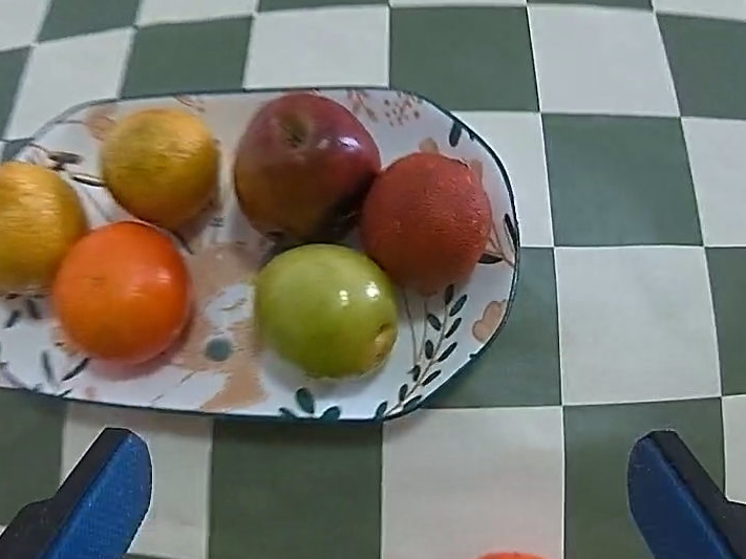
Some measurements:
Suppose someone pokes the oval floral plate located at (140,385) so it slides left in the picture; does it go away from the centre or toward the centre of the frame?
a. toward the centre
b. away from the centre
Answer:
b. away from the centre
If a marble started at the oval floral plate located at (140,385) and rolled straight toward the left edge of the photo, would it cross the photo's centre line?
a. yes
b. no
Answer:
b. no
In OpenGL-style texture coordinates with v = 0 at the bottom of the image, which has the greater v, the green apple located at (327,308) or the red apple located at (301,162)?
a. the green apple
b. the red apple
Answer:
b. the red apple
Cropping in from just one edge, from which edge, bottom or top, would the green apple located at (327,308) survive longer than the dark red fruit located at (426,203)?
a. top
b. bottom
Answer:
a. top
